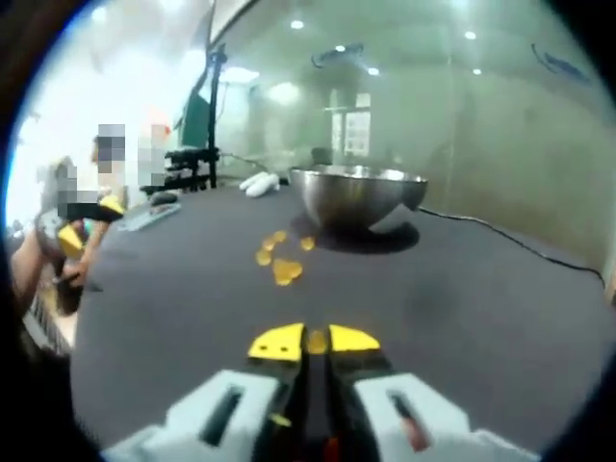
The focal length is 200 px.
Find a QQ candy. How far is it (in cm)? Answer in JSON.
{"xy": [287, 270], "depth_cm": 19.0}
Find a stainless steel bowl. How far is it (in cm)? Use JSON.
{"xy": [358, 194], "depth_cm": 19.3}
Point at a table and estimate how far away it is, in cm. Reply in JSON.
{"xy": [462, 289], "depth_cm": 15.8}
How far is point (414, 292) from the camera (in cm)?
16.1
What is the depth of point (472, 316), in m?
0.122
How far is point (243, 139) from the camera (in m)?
1.089
